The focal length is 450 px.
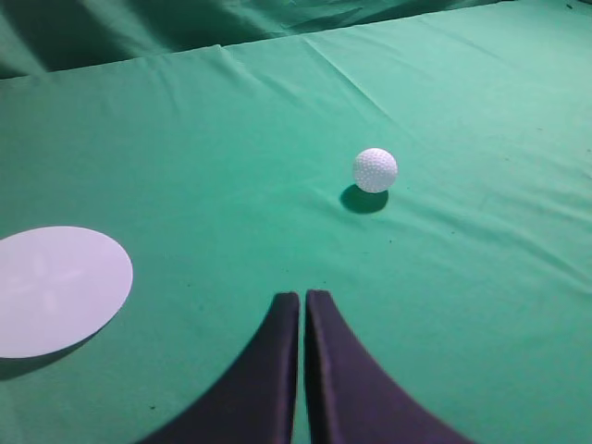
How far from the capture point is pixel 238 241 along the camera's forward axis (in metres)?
0.37

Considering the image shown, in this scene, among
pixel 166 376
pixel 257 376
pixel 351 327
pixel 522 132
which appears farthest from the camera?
pixel 522 132

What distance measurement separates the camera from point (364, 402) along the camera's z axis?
2.77 inches

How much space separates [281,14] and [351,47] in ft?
0.46

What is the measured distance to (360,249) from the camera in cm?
36.6

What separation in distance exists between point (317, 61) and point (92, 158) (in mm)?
340

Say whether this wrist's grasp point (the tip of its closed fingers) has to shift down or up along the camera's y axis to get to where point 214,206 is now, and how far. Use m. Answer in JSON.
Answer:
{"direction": "up", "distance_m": 0.032}

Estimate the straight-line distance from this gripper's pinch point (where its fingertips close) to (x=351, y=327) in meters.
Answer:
0.20

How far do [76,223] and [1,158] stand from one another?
15.0 centimetres

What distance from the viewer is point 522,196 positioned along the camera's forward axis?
0.41m

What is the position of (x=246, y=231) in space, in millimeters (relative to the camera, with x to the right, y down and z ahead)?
(-42, 21, 384)

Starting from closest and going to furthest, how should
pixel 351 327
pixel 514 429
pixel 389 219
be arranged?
pixel 514 429
pixel 351 327
pixel 389 219

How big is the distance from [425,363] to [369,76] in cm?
42.5

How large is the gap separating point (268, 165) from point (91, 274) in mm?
193

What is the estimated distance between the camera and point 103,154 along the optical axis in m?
0.47

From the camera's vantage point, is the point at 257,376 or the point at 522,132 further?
the point at 522,132

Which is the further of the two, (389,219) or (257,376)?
(389,219)

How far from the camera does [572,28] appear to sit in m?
0.74

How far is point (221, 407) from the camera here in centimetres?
6.8

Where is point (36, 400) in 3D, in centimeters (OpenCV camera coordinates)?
(-15.4, 11.5, 27.3)

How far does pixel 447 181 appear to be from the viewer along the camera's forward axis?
1.416 feet

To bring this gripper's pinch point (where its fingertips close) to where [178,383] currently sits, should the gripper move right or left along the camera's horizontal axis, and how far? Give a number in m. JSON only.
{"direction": "left", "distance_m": 0.074}

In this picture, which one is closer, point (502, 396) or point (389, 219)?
point (502, 396)

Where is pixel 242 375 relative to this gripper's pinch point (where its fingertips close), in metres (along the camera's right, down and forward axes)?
(-0.011, -0.003, -0.042)

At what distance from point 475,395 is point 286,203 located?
0.21 m

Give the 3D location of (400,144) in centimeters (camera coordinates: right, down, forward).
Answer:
(11.0, -6.6, 48.3)

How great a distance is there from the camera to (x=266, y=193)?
1.385 ft
